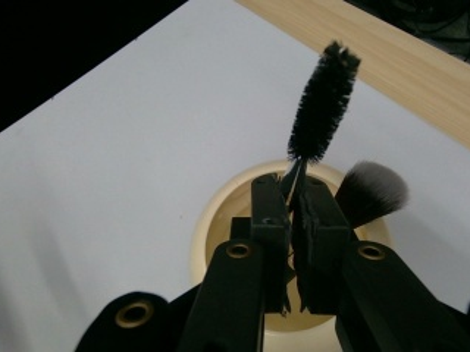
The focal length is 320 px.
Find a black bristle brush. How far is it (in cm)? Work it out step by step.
Pixel: (372, 194)
Endpoints: (357, 165), (383, 216)
Size in pixels = sqrt((383 - 357)^2 + (216 - 165)^2) = 57 px
Physical size: about 2.4 cm
Depth = focal length * physical size / size in pixels = 320 * 2.4 / 57 = 13.5 cm
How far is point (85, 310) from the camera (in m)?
0.262
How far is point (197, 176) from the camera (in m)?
0.297
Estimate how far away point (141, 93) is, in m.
0.363
